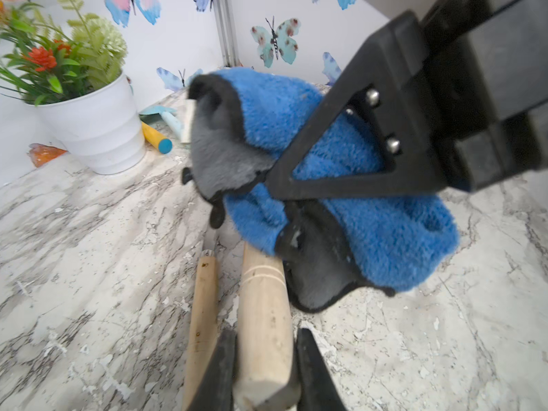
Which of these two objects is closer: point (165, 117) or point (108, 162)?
point (108, 162)

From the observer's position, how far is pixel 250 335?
7.7 cm

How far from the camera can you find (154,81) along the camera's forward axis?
526 millimetres

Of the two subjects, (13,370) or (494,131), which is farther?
(13,370)

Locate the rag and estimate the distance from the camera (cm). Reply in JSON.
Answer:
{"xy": [388, 231], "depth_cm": 10.6}

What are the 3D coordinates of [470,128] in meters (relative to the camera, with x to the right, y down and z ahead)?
(0.061, -0.022, 0.077)

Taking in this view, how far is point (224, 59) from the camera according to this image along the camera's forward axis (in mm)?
663

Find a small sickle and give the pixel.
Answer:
(263,302)

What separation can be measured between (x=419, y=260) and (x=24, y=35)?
42.1 centimetres

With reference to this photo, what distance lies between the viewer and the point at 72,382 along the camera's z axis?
0.177 metres

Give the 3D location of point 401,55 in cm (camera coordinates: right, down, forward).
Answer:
(4.2, -4.6, 8.0)

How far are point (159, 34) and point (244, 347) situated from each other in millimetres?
637

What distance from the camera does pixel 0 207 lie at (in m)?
0.317

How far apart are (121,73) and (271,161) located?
1.099 feet

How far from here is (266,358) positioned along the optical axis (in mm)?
69

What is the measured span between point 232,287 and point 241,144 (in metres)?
0.155

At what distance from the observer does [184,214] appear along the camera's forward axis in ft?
0.959

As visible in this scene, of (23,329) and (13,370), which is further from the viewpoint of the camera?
(23,329)

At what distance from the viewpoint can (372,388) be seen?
174 mm
